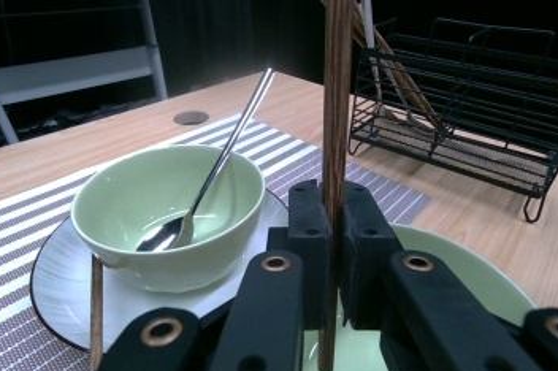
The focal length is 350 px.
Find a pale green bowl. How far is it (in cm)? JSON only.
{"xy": [141, 192], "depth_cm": 26.5}
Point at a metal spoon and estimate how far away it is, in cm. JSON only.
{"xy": [171, 235], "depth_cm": 24.2}
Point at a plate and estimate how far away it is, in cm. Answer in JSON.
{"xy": [61, 268], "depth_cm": 23.7}
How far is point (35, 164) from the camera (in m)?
0.379
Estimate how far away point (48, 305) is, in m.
0.205
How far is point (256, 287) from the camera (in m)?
0.063
